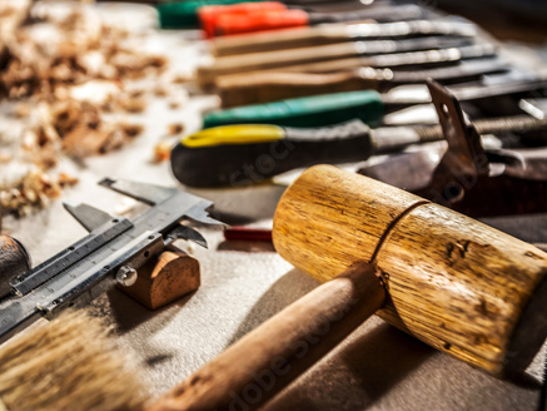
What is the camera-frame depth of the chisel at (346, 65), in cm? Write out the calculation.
Edges: (207, 81), (495, 51)
Actual size across the view ~ 21.7 cm
Size in the image = sqrt((495 - 207)**2 + (81 - 51)**2) = 290 px
Focal length ~ 840 px
Depth = focal length * actual size / size in the image = 840 * 21.7 / 290 = 62.9 cm
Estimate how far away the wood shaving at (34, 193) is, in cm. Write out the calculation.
Edges: (4, 211), (63, 172)
Actual size across the view ~ 4.3 cm
Size in the image = sqrt((63 - 4)**2 + (211 - 172)**2) = 71 px
Depth = focal length * actual size / size in the image = 840 * 4.3 / 71 = 50.9 cm
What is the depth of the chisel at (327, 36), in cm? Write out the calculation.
Edges: (214, 44), (469, 22)
Actual size across the view ~ 20.7 cm
Size in the image = sqrt((469 - 214)**2 + (44 - 22)**2) = 256 px
Depth = focal length * actual size / size in the image = 840 * 20.7 / 256 = 67.9 cm
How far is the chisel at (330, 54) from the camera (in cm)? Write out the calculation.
Edges: (198, 71), (457, 35)
Actual size across the view ~ 19.9 cm
Size in the image = sqrt((457 - 198)**2 + (71 - 35)**2) = 261 px
Depth = focal length * actual size / size in the image = 840 * 19.9 / 261 = 64.0 cm
